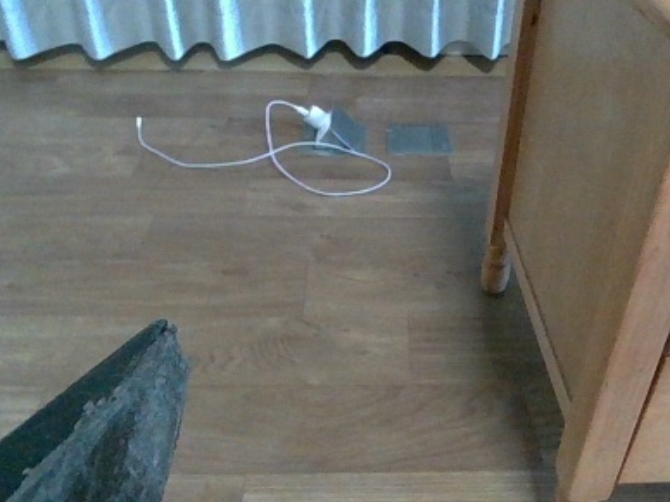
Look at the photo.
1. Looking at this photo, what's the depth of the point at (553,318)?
Estimated at 63.9 centimeters.
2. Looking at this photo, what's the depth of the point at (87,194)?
Estimated at 113.7 centimeters.
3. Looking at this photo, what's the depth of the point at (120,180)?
Estimated at 117.0 centimeters.
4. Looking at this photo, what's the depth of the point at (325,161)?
Estimated at 122.3 centimeters.
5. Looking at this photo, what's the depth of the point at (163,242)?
Estimated at 103.7 centimeters.
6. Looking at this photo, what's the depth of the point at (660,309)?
Estimated at 43.1 centimeters.
